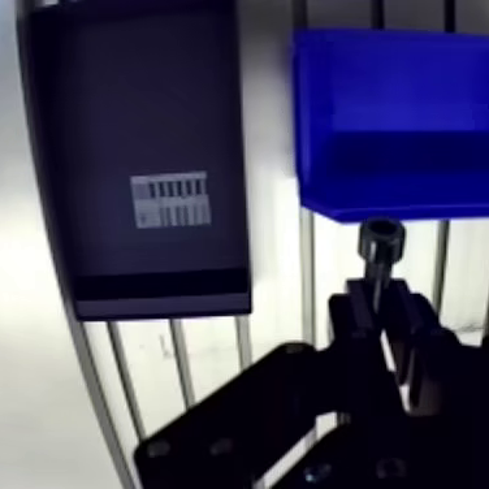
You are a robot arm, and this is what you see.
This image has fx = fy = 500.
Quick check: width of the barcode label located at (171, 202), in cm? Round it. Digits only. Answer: 4
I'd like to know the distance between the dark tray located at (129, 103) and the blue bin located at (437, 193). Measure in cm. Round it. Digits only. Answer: 20
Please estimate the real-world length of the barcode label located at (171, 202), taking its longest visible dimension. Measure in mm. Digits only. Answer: 51
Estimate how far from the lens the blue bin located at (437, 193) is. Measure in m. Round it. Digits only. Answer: 0.29
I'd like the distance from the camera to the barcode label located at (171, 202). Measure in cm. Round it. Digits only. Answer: 32
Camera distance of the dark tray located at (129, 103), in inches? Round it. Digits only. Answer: 12
